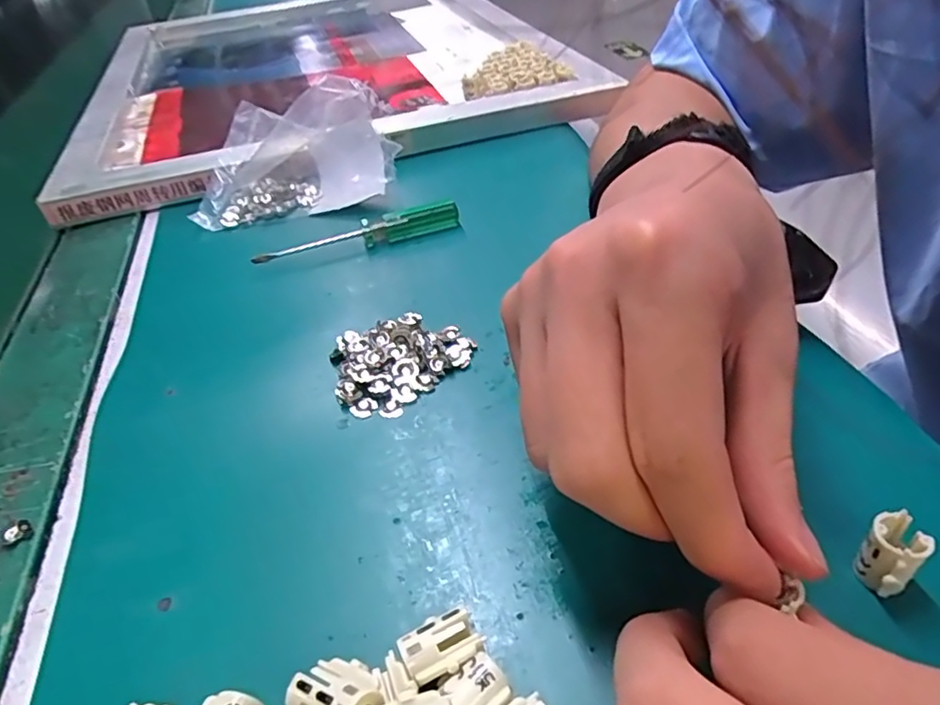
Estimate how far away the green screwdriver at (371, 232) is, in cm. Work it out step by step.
Opposite edges: (254, 263), (458, 211)
Actual span across the view ≈ 12.1 cm
Apparent span = √((458 − 254)² + (263 − 211)²) = 211 px
Focal length ≈ 610 px
Distance = focal length × actual span / apparent span = 610 × 12.1 / 211 = 35.0 cm
